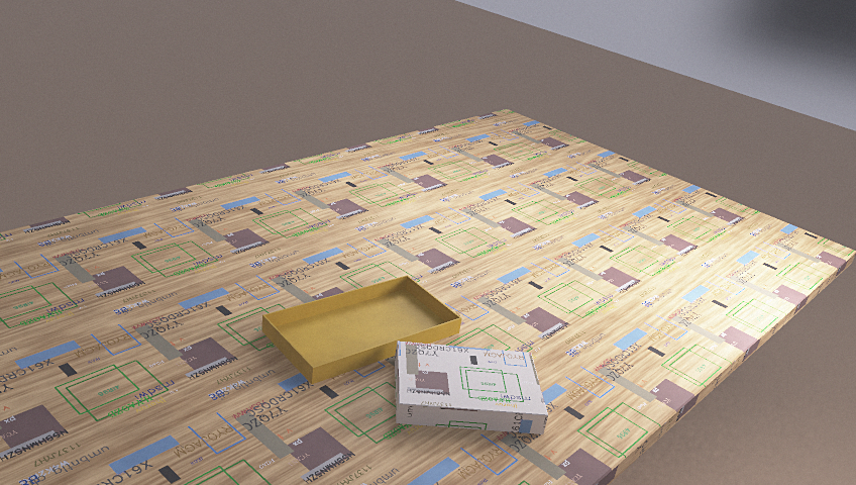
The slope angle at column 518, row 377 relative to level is 0°.
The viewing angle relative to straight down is 62°.
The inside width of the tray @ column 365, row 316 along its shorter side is 4.8 inches.
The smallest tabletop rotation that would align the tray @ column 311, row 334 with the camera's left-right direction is 38°.
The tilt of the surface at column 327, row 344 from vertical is 90°.
